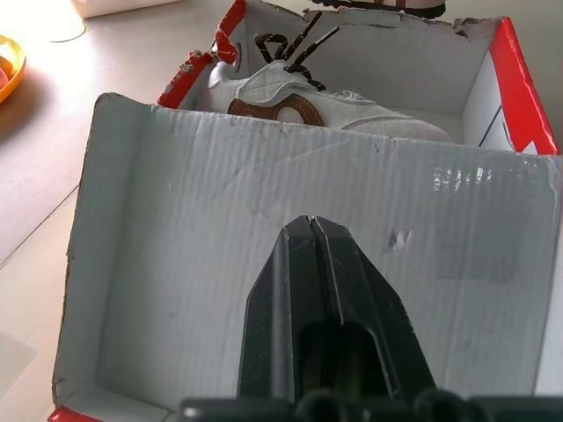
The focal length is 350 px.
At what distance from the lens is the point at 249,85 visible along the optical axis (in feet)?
0.56

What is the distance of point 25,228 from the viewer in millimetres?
219

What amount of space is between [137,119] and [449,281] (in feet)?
0.45

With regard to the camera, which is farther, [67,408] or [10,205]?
[10,205]

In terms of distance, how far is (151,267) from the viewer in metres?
0.14

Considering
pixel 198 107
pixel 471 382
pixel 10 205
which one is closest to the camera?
pixel 471 382

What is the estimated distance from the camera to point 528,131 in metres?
0.15

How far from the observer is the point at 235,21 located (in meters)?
0.22

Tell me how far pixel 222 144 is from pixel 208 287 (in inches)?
2.20

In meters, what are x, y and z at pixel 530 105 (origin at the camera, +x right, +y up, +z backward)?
(0.113, 0.048, -0.154)

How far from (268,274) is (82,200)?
0.304 ft

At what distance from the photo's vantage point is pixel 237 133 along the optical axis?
0.449 ft

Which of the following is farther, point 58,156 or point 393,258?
point 58,156

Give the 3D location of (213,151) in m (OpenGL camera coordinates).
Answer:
(-0.027, 0.024, -0.137)

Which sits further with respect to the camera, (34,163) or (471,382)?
(34,163)

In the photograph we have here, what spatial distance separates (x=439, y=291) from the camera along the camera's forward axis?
0.405ft

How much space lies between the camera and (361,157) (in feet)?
0.43

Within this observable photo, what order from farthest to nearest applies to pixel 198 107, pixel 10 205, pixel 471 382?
pixel 10 205
pixel 198 107
pixel 471 382

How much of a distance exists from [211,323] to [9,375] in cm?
11.6

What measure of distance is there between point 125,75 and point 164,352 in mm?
276

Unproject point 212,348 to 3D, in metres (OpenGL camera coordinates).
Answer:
(-0.026, -0.051, -0.128)

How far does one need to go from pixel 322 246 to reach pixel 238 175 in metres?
0.07

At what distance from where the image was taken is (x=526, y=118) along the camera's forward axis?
0.16 meters
